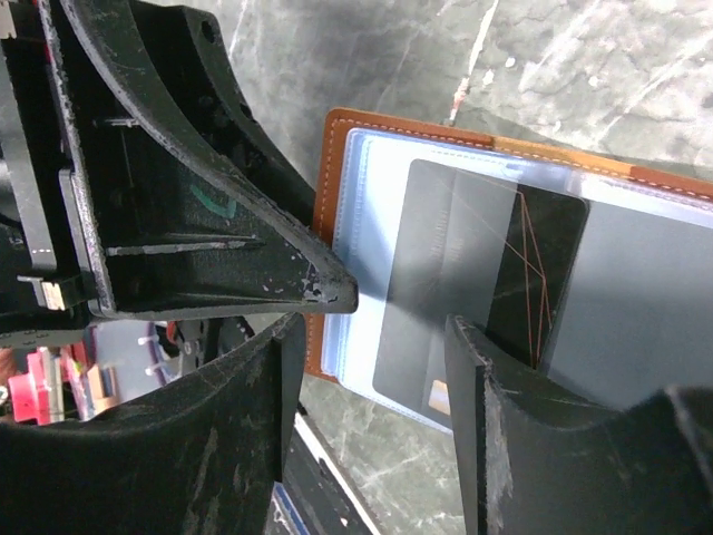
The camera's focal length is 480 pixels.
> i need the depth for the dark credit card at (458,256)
About 14.7cm.
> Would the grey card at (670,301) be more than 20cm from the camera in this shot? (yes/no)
No.
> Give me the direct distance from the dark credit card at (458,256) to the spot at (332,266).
roughly 4.0cm
